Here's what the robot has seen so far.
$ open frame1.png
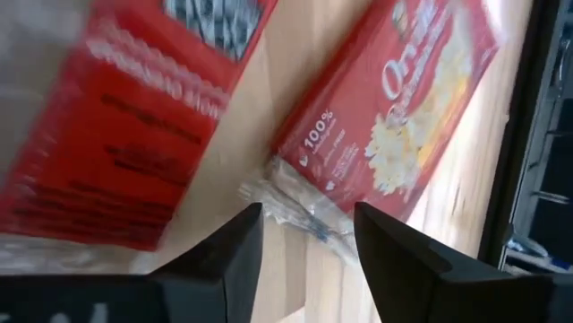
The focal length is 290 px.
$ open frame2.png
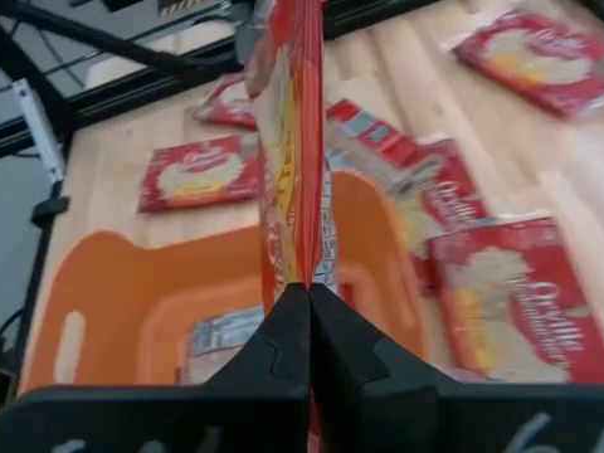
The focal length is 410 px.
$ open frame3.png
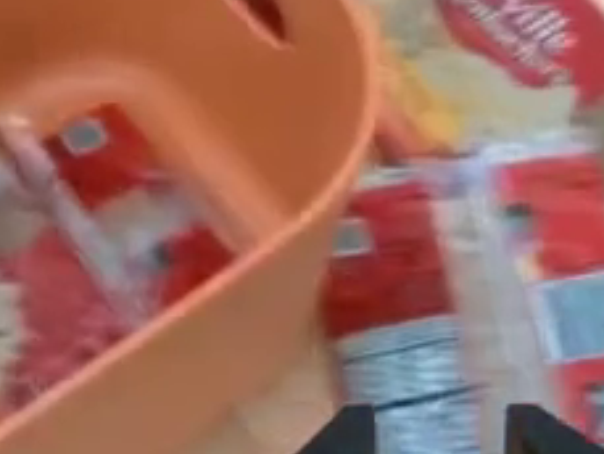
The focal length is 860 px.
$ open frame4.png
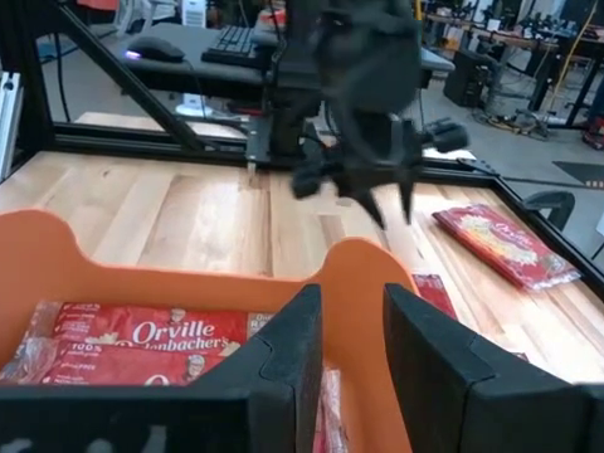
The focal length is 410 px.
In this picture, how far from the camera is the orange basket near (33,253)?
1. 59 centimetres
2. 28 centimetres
2
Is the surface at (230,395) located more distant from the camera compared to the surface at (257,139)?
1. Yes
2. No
2
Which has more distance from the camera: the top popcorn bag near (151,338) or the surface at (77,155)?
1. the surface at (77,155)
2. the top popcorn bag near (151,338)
1
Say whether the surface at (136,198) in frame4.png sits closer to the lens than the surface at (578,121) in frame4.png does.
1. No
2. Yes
2
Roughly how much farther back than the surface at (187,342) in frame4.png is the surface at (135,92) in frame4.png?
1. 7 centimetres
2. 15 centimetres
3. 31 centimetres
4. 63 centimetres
3
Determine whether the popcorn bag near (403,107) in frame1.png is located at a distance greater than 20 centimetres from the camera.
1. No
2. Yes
1
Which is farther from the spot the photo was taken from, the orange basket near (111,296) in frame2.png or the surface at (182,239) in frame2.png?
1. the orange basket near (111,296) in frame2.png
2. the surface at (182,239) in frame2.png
2
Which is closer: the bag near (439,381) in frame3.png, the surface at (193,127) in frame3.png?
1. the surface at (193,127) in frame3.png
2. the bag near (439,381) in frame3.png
2
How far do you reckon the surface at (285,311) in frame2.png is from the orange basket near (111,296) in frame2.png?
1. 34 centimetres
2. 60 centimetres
1
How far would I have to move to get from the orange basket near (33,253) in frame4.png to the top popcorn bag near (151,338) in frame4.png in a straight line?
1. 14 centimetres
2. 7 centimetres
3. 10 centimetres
3
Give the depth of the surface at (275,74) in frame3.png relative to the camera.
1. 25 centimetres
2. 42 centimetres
1
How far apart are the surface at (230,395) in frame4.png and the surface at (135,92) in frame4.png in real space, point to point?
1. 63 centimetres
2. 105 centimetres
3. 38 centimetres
1
